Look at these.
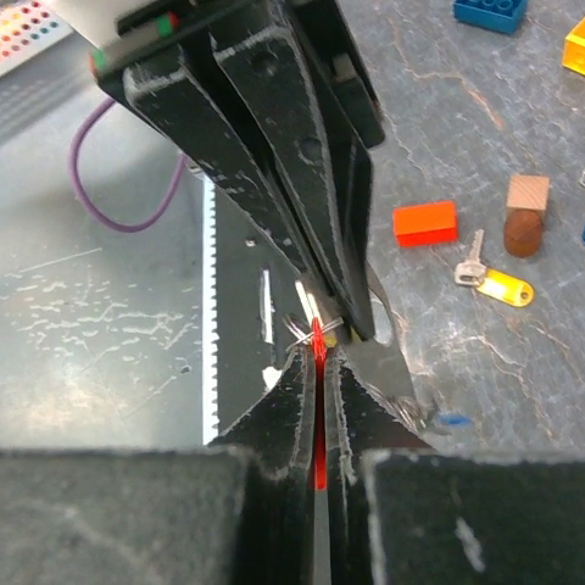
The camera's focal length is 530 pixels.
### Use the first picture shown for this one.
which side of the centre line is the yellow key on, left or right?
right

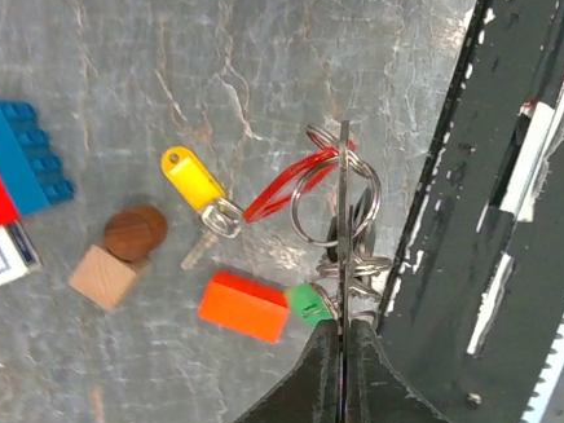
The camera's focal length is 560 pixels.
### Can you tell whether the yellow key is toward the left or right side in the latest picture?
left

